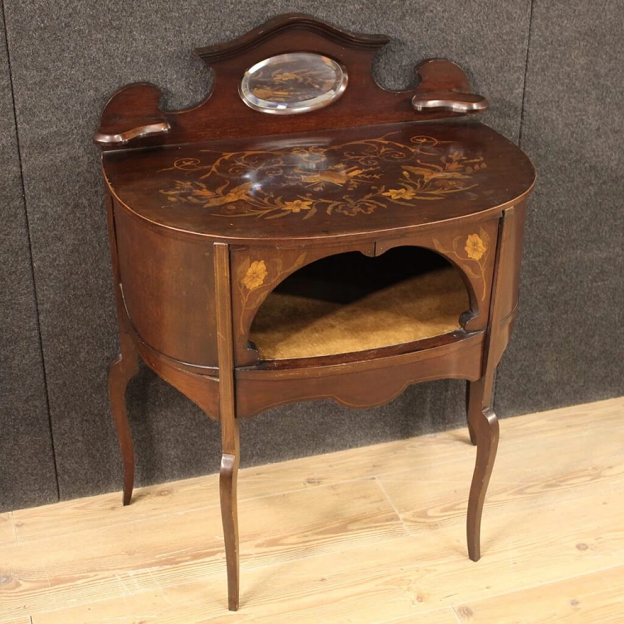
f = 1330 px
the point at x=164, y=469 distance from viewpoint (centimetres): 293.4
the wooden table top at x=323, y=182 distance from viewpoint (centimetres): 238.2
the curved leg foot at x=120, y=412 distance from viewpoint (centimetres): 273.9
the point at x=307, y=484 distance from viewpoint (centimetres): 295.0
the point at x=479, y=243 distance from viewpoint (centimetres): 235.2
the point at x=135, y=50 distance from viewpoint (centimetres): 251.7
